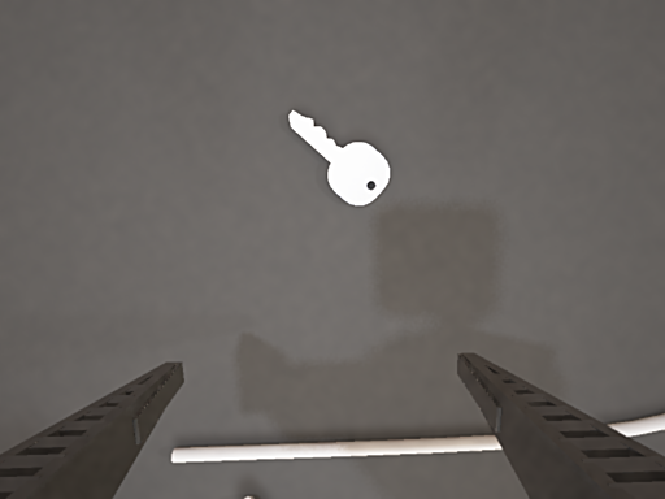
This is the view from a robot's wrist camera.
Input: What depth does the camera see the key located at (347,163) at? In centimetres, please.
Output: Approximately 13.3 cm.
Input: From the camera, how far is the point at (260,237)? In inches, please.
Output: Approximately 5.6 in.
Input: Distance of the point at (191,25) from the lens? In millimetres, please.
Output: Approximately 127 mm.
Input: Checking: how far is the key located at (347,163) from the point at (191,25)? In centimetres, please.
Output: Approximately 7.4 cm.
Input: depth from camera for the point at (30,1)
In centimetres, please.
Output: Approximately 12.5 cm.
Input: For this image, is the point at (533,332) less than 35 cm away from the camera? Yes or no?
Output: Yes.
